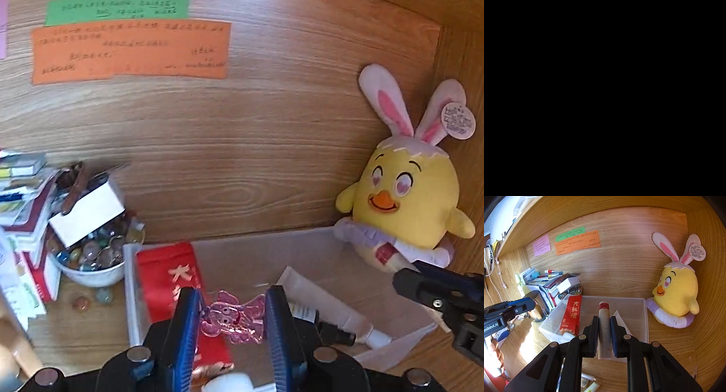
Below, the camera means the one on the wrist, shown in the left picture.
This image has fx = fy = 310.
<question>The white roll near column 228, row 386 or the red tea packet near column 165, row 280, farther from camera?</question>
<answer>red tea packet</answer>
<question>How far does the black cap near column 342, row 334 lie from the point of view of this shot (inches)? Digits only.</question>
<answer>10.3</answer>
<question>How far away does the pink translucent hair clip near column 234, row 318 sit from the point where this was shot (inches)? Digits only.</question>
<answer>4.8</answer>
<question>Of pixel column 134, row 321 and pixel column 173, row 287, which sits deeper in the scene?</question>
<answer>pixel column 173, row 287</answer>
